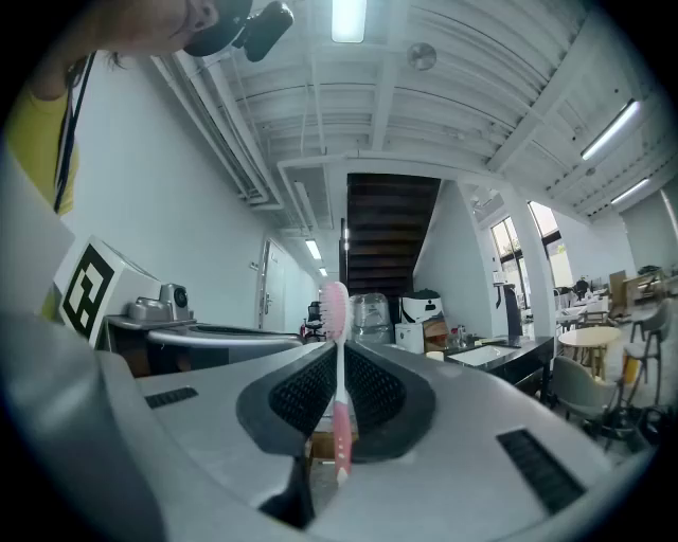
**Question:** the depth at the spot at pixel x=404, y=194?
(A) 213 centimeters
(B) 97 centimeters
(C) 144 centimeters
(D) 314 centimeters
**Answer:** (A)

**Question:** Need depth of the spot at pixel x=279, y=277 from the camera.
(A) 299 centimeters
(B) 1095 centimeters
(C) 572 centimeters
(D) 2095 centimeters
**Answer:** (A)

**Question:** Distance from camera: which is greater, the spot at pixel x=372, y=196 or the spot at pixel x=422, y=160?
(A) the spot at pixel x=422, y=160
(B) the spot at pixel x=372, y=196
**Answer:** (B)

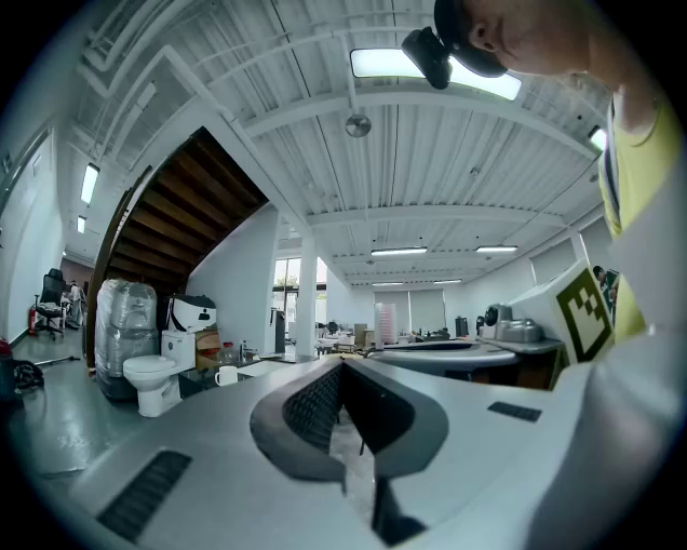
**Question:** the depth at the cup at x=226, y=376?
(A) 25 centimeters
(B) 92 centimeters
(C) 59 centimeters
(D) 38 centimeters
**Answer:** (C)

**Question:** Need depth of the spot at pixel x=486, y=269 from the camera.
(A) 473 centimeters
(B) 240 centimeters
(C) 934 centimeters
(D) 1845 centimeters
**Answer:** (A)

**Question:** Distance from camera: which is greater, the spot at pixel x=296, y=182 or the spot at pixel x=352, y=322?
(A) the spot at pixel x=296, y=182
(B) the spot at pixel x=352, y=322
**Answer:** (B)

